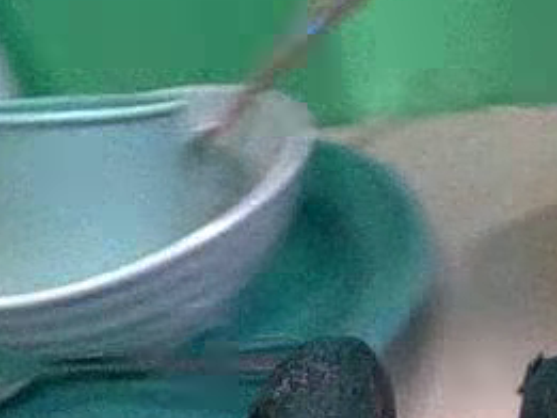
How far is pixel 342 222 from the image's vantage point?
13.26 inches

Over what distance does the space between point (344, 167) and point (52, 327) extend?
0.142m

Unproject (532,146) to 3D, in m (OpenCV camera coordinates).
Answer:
(0.117, -0.029, 0.395)

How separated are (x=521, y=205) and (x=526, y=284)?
2.23 inches

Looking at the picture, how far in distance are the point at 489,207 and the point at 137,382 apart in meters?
0.159

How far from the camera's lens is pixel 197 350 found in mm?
308

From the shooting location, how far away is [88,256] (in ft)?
0.924

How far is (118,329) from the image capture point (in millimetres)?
273

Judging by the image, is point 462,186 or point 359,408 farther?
point 462,186

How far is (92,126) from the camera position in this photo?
0.900ft

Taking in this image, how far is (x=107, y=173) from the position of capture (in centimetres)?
27.9

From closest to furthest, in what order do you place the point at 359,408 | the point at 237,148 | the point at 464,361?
1. the point at 359,408
2. the point at 464,361
3. the point at 237,148

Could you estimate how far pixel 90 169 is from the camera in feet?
0.909

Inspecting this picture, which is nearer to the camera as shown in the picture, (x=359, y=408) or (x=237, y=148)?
(x=359, y=408)

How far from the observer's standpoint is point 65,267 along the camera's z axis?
28.1 centimetres

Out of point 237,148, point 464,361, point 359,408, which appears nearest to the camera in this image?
point 359,408

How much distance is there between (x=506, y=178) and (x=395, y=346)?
11.9 cm

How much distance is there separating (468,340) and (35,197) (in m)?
0.146

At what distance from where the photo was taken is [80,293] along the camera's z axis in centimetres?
25.4

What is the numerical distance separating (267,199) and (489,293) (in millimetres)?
88

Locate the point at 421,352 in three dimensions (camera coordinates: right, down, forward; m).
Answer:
(0.048, 0.049, 0.286)

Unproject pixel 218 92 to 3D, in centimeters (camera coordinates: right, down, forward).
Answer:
(-2.4, -4.6, 36.7)
